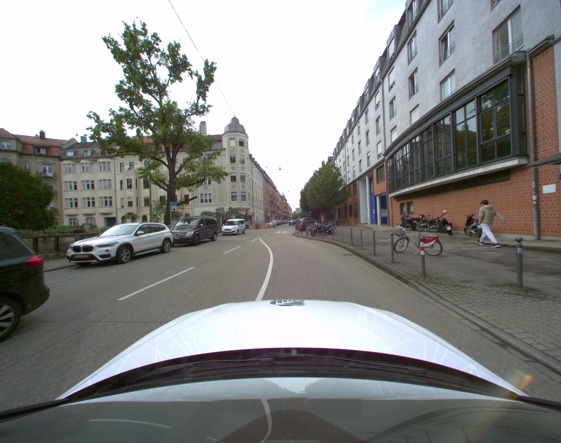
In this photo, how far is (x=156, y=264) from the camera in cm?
810

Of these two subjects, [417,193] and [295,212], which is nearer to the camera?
[417,193]

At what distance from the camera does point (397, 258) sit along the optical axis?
7035mm

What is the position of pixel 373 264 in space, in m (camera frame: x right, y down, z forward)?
(3.00, 1.47, 7.08)

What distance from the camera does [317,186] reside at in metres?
34.2

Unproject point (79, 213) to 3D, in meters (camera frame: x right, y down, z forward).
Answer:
(-42.32, -1.37, 43.39)

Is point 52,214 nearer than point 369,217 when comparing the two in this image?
Yes

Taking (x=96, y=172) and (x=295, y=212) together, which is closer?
(x=295, y=212)

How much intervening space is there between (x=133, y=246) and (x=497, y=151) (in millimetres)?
16188

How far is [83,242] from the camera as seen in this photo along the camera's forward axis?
779 cm

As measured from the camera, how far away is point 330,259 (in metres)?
8.29

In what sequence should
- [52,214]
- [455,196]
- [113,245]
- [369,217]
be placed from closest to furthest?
[113,245] → [455,196] → [52,214] → [369,217]

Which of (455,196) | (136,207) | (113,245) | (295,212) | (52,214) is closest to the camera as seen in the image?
(113,245)

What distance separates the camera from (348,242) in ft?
40.4

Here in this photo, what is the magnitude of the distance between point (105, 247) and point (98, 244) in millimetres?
223

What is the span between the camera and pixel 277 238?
62.5ft

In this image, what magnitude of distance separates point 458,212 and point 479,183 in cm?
204

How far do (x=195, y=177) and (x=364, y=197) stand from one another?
24.2 metres

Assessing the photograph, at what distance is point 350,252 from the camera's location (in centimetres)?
989

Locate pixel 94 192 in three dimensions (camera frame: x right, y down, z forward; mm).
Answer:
(-39154, -5621, 43192)

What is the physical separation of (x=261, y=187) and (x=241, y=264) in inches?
2159

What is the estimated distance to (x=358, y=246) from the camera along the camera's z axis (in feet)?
34.5

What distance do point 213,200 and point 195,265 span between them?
1414 inches
